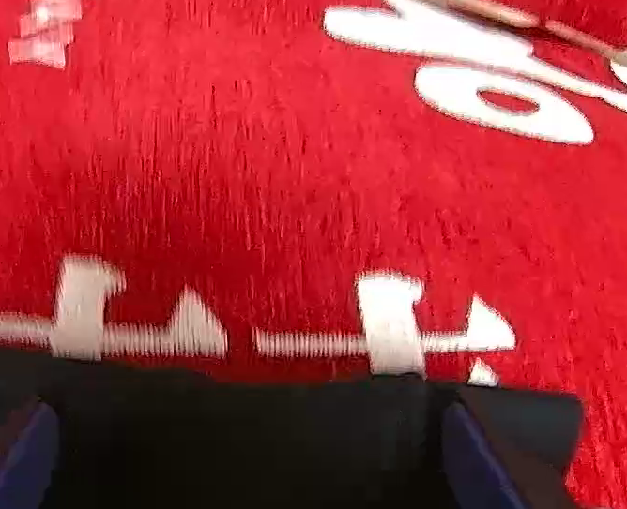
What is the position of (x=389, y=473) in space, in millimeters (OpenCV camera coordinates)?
(20, 54, 136)

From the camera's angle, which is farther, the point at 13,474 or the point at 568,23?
the point at 568,23

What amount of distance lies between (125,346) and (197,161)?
9.2 centimetres

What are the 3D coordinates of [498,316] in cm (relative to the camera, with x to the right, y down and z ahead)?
(7.6, 2.5, 22.6)

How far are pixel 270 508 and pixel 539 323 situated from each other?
0.480 ft

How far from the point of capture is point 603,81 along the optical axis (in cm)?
38.4

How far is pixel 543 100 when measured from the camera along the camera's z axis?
0.339 m

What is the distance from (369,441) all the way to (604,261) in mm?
185

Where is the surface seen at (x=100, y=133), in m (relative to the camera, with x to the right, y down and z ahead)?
(-0.094, -0.054, 0.242)

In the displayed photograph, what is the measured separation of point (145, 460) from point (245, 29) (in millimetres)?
256

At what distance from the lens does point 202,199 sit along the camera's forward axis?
0.230 meters

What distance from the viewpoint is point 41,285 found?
0.629 ft

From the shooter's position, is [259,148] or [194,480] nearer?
[194,480]

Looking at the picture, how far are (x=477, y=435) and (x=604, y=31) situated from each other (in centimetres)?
37.4

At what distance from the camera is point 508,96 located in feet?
1.084

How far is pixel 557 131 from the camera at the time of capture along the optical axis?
32.1cm

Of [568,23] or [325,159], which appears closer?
[325,159]

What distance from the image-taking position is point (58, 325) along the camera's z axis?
7.25 inches

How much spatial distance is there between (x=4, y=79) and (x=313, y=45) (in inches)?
6.74

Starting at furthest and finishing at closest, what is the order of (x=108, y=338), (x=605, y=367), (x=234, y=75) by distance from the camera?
(x=234, y=75)
(x=605, y=367)
(x=108, y=338)

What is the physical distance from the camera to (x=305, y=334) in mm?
204

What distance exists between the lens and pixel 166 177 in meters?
0.234

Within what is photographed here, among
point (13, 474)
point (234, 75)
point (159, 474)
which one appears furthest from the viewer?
point (234, 75)
